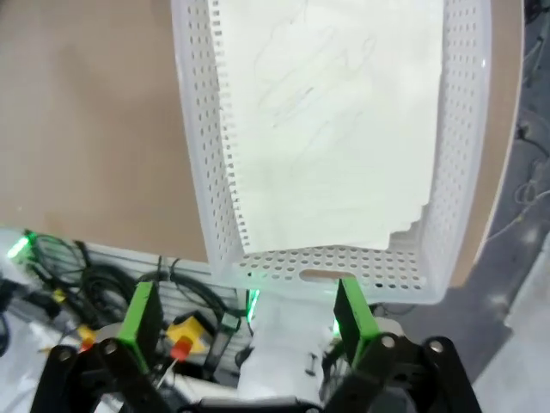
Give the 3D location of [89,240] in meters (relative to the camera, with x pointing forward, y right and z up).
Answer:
(0.414, -0.280, -0.041)

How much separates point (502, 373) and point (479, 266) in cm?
82.9

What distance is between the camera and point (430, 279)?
262 mm

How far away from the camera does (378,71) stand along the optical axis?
9.15 inches

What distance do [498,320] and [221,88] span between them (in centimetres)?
190.6

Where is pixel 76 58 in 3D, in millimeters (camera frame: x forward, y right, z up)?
(279, -232, 180)

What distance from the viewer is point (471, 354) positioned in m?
1.552

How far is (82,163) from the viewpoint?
0.348 meters

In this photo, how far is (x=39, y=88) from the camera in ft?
1.004

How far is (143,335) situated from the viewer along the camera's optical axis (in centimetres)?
10.3

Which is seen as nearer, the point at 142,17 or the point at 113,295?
the point at 142,17

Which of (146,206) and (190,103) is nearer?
(190,103)

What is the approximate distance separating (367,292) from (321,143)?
0.451 ft

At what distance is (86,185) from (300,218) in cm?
28.6

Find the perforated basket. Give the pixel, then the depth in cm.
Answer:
[202,146], 24.2 cm

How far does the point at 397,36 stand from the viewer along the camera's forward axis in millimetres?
215

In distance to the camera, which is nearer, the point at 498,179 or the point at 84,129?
the point at 498,179

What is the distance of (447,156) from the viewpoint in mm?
234
